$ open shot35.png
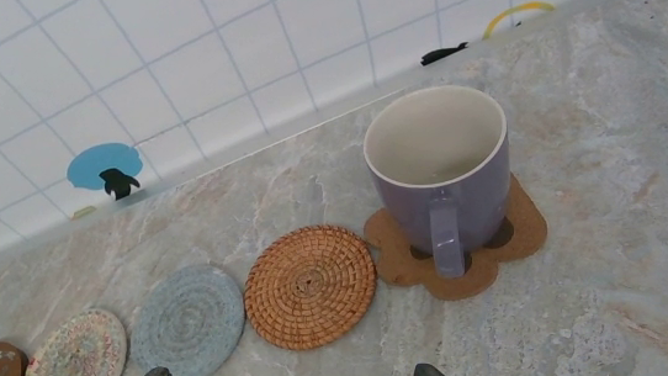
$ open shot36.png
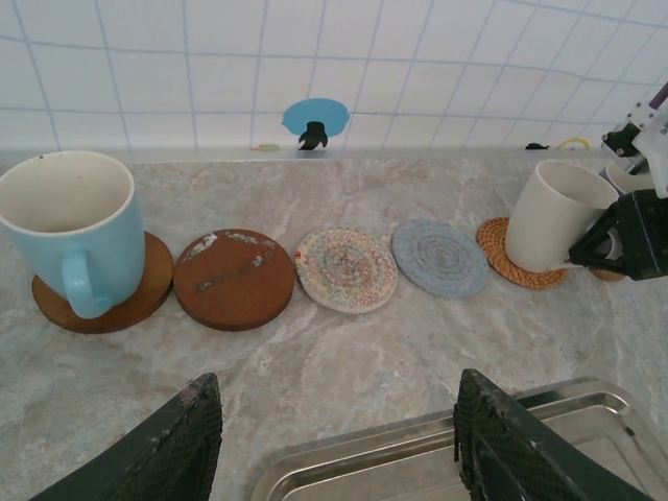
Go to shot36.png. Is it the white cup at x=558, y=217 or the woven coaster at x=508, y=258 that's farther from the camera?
The woven coaster is more distant.

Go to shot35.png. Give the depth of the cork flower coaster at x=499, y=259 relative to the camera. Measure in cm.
About 32.4 cm from the camera.

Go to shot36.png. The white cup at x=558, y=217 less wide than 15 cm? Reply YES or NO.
YES.

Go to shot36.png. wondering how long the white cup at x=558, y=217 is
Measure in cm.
It comes to about 12.1 cm.

